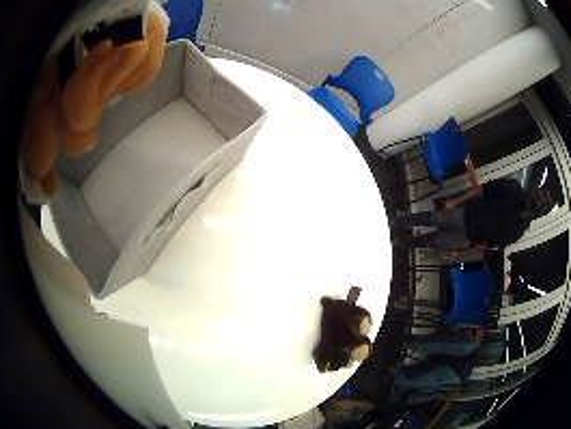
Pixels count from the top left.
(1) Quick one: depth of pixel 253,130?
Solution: ~21.4 cm.
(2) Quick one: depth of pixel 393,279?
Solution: ~167.6 cm.
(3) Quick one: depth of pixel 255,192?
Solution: ~35.9 cm.
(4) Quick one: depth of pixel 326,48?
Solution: ~97.0 cm.
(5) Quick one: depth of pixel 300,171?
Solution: ~41.4 cm.
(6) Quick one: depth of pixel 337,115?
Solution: ~100.5 cm.
